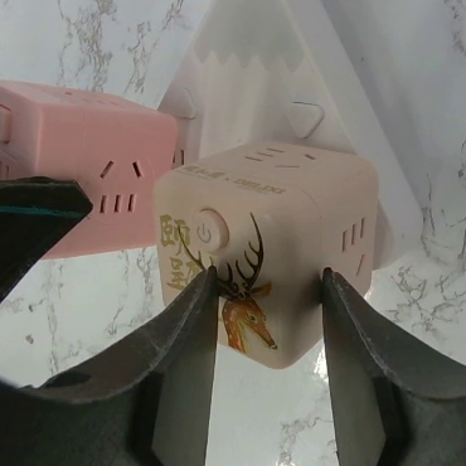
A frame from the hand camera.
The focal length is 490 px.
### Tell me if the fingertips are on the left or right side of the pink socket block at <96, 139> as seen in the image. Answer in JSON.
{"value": "right"}

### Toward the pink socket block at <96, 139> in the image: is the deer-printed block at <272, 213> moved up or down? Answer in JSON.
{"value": "up"}

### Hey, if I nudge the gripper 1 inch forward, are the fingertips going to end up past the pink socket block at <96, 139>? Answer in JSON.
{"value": false}

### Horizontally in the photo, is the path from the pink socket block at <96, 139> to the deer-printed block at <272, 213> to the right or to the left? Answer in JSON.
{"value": "right"}

